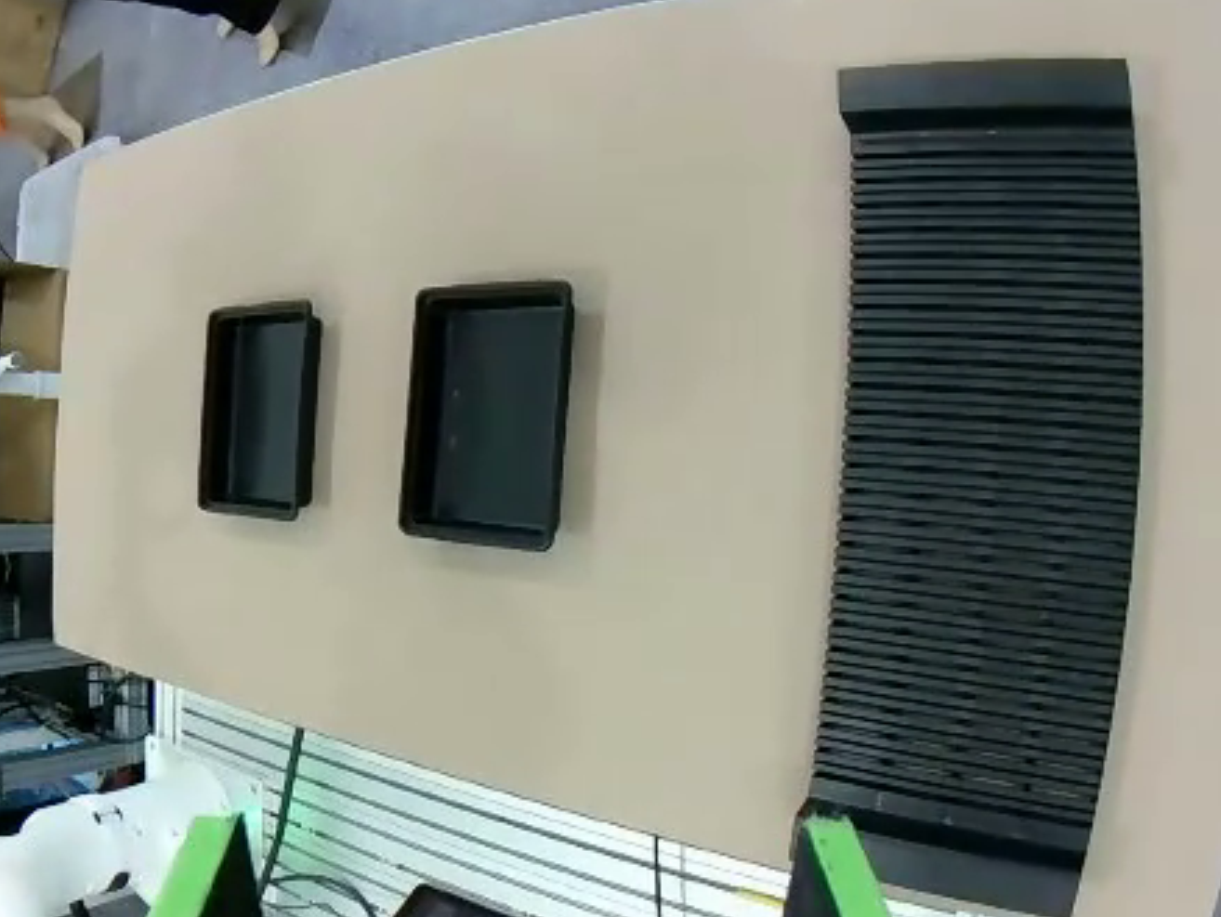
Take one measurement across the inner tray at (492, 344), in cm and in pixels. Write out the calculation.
Physical span ≈ 19.1 cm
Edges: (477, 545), (497, 284)
Span in pixels = √((497 − 477)² + (545 − 284)²) = 262 px
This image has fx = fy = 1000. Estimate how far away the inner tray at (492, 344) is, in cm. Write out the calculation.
Distance from the camera = focal length × physical span / span in pixels = 1000 × 19.1 / 262 = 72.9 cm
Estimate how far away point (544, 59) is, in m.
0.701
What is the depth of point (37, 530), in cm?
202.4
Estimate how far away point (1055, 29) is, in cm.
48.4
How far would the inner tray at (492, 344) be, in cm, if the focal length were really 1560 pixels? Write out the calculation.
Distance from the camera = focal length × physical span / span in pixels = 1560 × 19.1 / 262 = 113.7 cm
